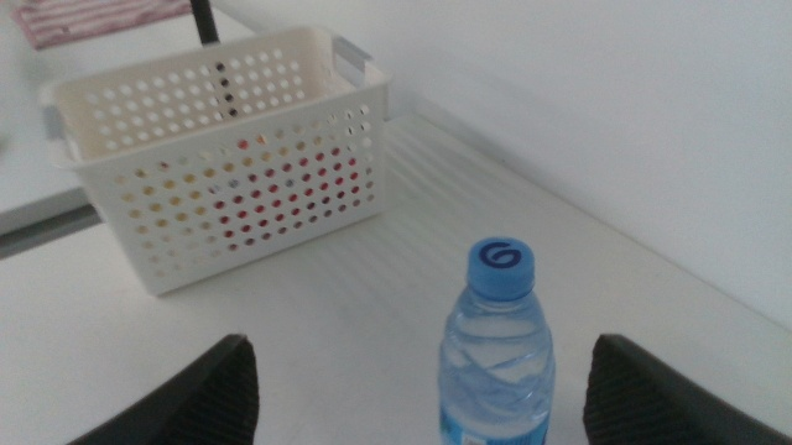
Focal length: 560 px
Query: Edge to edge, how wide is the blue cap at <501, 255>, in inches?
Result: Around 1.2 in across.
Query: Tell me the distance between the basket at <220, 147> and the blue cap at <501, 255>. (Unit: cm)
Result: Just about 25.2 cm.
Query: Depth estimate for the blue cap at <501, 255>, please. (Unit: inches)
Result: 10.4 in from the camera.
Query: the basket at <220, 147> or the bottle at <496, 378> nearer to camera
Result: the bottle
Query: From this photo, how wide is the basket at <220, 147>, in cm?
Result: I'd say 23.5 cm.
